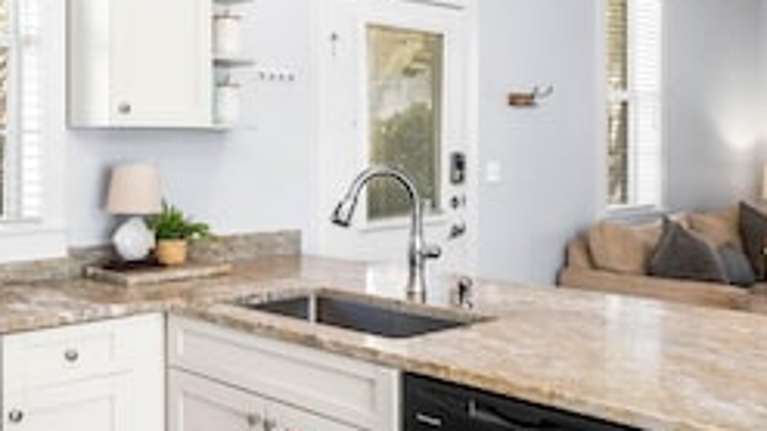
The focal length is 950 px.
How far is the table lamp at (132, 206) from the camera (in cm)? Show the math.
Edges: (132, 162), (132, 262)
True span ≈ 34.0 cm
Span in pixels = 262 - 162 = 100 px
Distance = focal length × true span / span in pixels = 950 × 34.0 / 100 = 323.0 cm
